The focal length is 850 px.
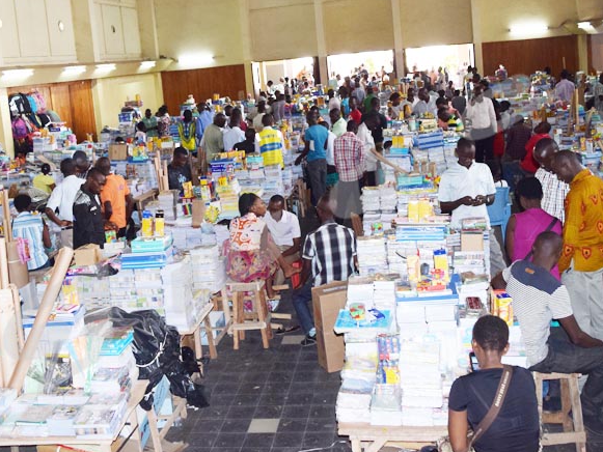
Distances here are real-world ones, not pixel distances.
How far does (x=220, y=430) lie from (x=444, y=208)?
3.39 m

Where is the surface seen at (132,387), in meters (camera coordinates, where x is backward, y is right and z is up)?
(-6.21, -1.25, -1.19)

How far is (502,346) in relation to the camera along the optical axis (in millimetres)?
4666

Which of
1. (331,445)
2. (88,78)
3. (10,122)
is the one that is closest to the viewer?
(331,445)

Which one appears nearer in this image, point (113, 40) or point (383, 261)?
point (383, 261)

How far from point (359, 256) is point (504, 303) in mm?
1724

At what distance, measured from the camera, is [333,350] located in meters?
7.98

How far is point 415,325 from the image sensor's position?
5970mm

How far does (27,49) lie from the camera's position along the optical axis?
19.9 metres

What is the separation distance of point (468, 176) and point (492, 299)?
293 centimetres

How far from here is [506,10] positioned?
26415 millimetres

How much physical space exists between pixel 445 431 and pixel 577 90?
38.9 ft

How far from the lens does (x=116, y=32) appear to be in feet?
83.3

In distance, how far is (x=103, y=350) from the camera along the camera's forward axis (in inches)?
234

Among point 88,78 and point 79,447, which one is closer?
point 79,447

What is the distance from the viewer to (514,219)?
729 centimetres

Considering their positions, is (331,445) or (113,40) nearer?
(331,445)

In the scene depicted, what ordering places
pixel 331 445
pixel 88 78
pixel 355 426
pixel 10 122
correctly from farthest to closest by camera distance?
pixel 88 78 > pixel 10 122 > pixel 331 445 > pixel 355 426

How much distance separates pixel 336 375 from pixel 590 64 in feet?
67.4

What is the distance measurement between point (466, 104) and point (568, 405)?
13682mm

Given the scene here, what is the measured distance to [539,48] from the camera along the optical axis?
26.7 metres

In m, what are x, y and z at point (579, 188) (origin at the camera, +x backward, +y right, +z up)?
(-7.12, 2.31, 0.31)

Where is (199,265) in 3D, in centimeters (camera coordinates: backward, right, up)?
(-858, -103, -41)
